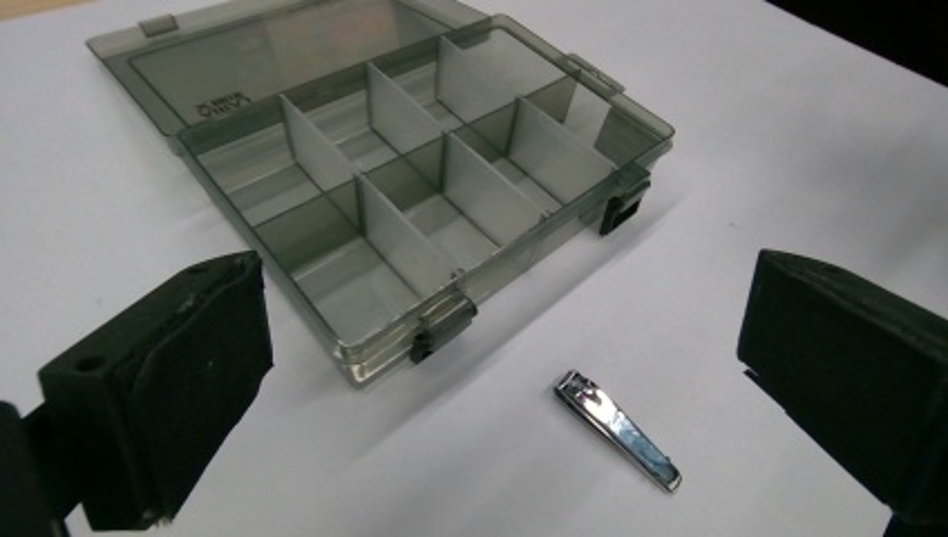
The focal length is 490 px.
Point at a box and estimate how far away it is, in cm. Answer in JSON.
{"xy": [381, 224], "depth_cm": 20.9}
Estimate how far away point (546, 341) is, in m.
0.214
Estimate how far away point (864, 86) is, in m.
0.378
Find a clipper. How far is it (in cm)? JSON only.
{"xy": [618, 430], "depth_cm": 18.9}
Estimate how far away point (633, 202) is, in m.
0.238
